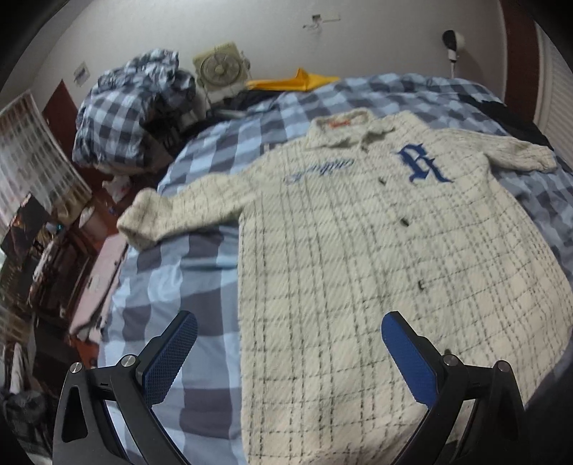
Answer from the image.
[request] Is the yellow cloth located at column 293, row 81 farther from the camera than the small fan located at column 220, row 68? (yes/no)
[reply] no
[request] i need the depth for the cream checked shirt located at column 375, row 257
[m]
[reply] 0.281m
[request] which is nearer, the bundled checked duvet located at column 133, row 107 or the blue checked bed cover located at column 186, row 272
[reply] the blue checked bed cover
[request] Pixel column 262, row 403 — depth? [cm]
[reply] 20.6cm
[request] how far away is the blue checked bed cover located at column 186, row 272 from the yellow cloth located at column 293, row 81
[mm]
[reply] 852mm
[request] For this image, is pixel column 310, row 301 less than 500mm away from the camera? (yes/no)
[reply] yes
